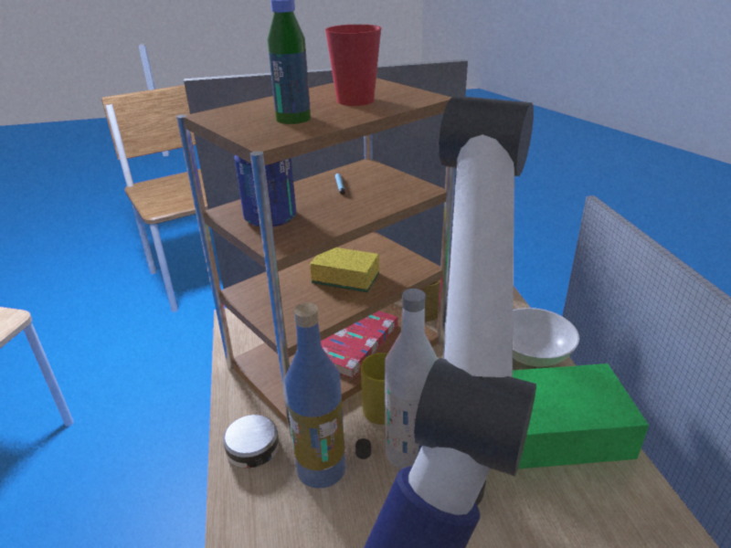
(1) Which has the larger distance to the camera, the bottle at pixel (288, 65) or the can at pixel (251, 441)?
(A) the can
(B) the bottle
Solution: A
(2) closest to cam between the box at pixel (580, 417) and the surface at (376, 351)?
(A) the surface at (376, 351)
(B) the box at pixel (580, 417)
Solution: B
(3) Where along the depth axis is the cup at pixel (354, 61), counting from the camera?
(A) 349 millimeters
(B) 799 millimeters
(C) 528 millimeters
(D) 230 millimeters
Solution: B
